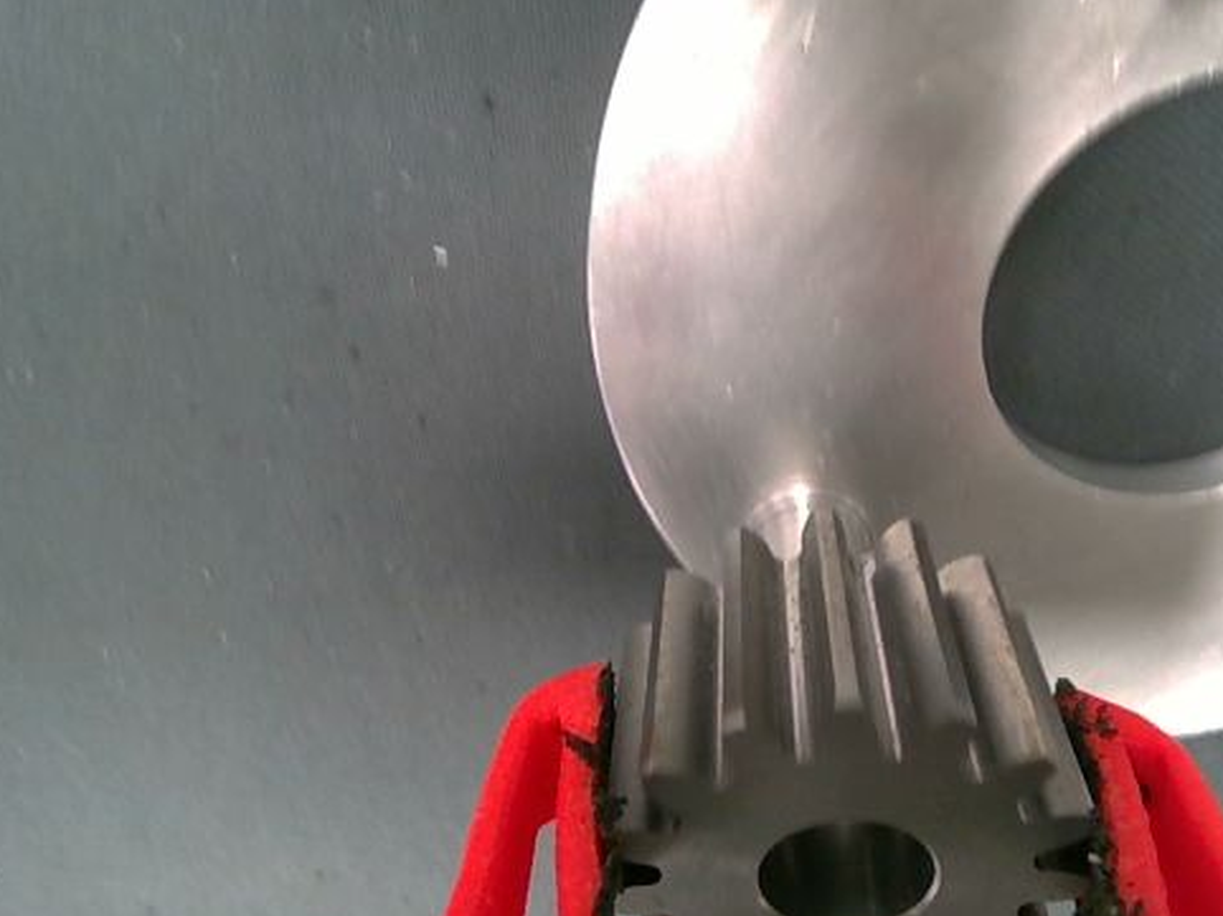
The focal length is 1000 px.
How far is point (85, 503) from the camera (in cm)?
12.8
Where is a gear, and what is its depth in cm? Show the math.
Pixel: (851, 787)
Edges: (613, 787), (1061, 723)
Span in the image = √((1061 − 613)² + (787 − 723)²) = 453 px
Physical span ≈ 3.6 cm
Distance from the camera = focal length × physical span / span in the image = 1000 × 3.6 / 453 = 7.9 cm
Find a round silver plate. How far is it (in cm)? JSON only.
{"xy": [879, 41], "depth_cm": 9.8}
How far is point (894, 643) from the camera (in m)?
0.080
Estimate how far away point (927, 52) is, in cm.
9.8
